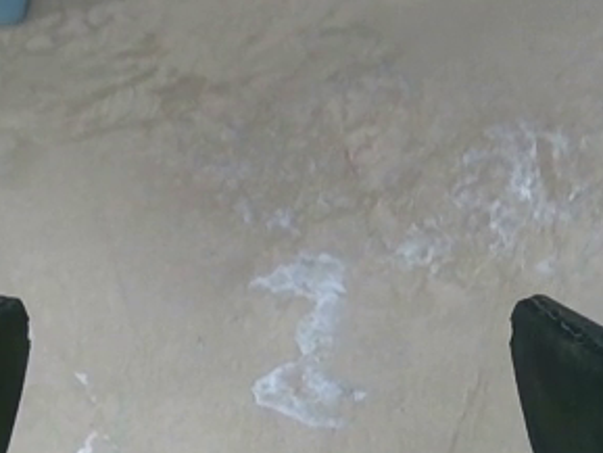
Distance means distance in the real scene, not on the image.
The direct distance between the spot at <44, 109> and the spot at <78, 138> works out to two centimetres.
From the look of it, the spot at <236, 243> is twenty-nine centimetres from the camera.
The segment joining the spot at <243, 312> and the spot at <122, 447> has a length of six centimetres.
